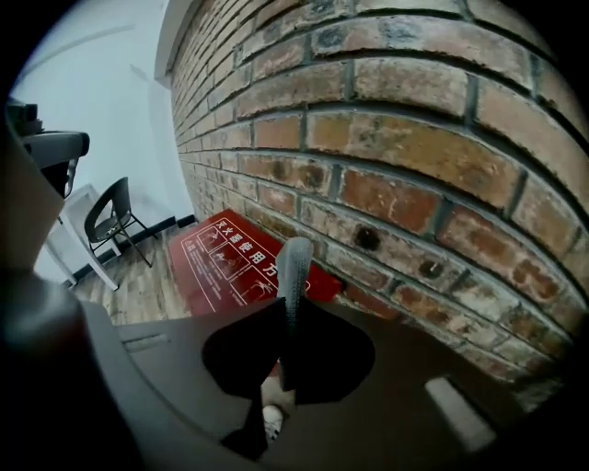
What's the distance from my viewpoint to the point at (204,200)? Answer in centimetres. 69.1 cm
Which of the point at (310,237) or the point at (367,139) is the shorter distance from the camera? the point at (367,139)
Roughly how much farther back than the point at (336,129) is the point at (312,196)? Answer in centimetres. 6.7 cm
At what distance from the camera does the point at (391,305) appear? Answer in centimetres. 18.0 cm
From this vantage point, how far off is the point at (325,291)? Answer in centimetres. 18.9 cm
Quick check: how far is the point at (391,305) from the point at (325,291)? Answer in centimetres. 11.6 cm
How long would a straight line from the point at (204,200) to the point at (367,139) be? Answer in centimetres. 82.0 cm
